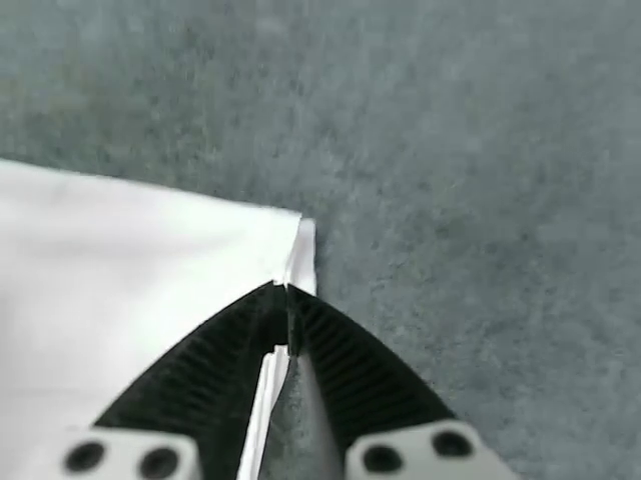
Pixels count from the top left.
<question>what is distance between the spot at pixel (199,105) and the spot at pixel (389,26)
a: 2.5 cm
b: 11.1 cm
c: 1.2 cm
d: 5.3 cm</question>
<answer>b: 11.1 cm</answer>
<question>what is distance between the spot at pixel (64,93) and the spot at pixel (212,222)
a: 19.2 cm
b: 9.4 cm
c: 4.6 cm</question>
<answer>b: 9.4 cm</answer>
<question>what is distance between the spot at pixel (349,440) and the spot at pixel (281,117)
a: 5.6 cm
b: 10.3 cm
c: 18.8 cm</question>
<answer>c: 18.8 cm</answer>
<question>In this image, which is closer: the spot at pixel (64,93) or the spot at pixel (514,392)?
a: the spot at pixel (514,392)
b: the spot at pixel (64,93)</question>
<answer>b: the spot at pixel (64,93)</answer>
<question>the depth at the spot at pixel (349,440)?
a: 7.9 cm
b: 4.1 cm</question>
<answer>a: 7.9 cm</answer>
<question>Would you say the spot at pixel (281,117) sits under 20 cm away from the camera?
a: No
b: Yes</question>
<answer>a: No</answer>
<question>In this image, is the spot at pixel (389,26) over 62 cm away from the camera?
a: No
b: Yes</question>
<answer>a: No</answer>
